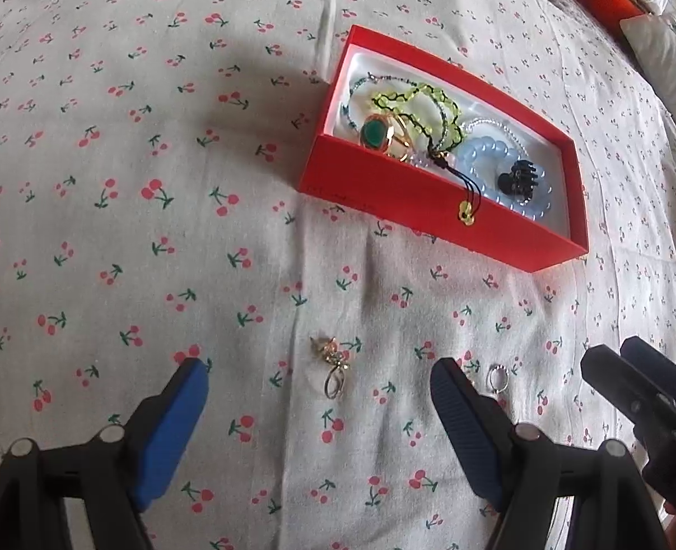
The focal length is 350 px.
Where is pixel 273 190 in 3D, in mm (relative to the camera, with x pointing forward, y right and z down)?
(184, -36, -47)

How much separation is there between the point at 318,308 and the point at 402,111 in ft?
0.379

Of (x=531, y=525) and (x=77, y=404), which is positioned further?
(x=77, y=404)

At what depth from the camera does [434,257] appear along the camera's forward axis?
0.207 metres

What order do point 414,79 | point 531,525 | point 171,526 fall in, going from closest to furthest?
point 531,525 < point 171,526 < point 414,79

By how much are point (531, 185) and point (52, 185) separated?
0.285 m

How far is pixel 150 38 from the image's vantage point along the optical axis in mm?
180

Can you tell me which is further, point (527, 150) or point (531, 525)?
point (527, 150)

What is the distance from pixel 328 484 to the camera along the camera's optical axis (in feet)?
0.505

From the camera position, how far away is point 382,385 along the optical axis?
0.179 meters

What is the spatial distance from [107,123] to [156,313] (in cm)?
12.2

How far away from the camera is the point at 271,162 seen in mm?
188

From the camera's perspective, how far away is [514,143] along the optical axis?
0.206 metres

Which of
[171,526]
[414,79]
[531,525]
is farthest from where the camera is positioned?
[414,79]

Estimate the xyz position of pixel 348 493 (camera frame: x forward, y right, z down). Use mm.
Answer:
(155, 7, 114)

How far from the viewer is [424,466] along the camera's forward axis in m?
0.172

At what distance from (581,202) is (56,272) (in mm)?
322

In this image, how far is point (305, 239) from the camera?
0.602 ft

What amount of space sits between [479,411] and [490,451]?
0.015 metres

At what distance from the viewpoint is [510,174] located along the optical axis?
0.629 feet

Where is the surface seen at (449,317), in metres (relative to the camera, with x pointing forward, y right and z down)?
(0.196, 0.066, 0.025)

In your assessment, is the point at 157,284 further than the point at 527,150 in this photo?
No

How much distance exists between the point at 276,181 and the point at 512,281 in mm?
170
